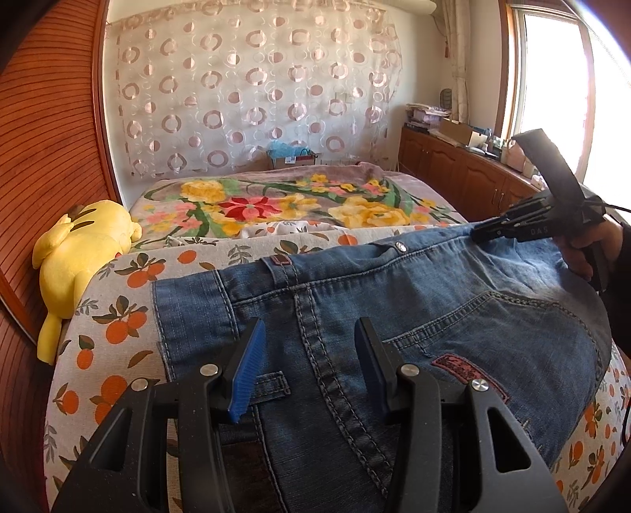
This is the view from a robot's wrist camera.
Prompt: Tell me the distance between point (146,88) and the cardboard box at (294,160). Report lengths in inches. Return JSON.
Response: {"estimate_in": 51.0}

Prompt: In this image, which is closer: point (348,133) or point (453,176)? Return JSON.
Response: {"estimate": "point (453,176)"}

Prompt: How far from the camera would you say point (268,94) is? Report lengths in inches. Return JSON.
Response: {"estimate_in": 56.4}

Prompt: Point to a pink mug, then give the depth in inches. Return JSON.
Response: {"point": null, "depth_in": null}

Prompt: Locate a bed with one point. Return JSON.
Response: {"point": [118, 316]}

